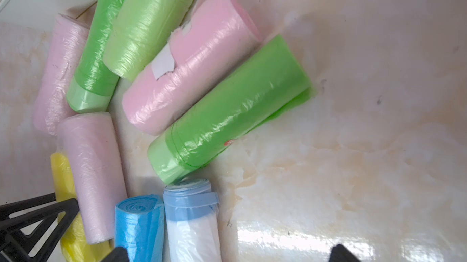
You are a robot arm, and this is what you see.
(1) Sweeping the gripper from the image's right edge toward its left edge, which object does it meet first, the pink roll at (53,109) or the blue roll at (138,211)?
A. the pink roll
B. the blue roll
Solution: B. the blue roll
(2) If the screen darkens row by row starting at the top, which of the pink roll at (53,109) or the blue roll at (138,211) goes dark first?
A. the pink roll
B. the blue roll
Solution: A. the pink roll
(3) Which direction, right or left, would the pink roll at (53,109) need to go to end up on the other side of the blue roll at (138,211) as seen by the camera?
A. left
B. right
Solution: B. right
